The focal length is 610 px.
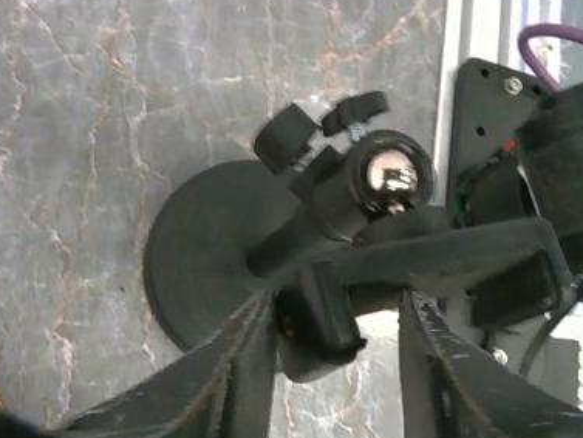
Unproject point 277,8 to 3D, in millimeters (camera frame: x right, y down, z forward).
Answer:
(-8, -123, 359)

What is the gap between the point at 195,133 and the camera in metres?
0.332

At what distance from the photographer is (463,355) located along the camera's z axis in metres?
0.100

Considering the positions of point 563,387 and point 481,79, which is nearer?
point 563,387

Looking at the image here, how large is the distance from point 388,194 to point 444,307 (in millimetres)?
200

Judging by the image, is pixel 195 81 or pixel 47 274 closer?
pixel 47 274

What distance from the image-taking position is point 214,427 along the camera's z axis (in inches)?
3.19

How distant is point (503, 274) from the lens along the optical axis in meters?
0.160

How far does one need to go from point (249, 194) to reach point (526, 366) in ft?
0.622

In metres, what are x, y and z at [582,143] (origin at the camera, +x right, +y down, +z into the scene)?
(0.118, -0.031, 0.236)

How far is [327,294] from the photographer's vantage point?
132 mm

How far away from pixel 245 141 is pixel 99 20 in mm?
98

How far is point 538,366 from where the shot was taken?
1.159ft

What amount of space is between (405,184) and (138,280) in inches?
7.38

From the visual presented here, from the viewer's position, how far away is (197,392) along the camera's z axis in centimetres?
8.7

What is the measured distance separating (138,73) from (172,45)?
0.082 ft

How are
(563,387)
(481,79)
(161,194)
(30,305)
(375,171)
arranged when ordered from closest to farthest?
(375,171) < (30,305) < (161,194) < (563,387) < (481,79)

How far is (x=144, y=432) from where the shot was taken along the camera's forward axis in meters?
0.069

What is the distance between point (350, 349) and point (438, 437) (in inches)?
1.75

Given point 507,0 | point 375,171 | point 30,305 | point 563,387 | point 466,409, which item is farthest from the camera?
point 507,0

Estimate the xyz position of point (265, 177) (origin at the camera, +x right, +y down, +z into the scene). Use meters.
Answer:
(-0.013, -0.022, 0.325)

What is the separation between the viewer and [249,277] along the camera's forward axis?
12.25 inches
